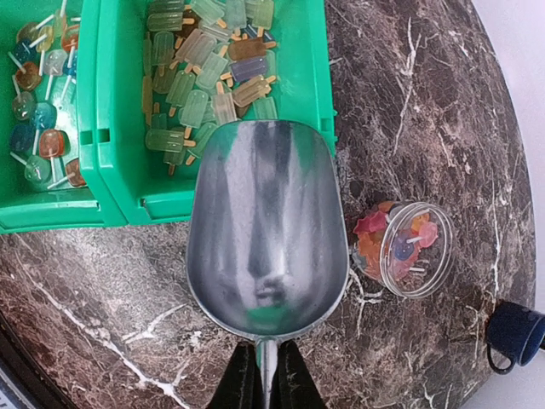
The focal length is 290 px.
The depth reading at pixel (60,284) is 20.8 cm.
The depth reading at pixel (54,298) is 20.7 cm.
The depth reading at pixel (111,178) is 13.4 cm.
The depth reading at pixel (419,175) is 28.1 cm.
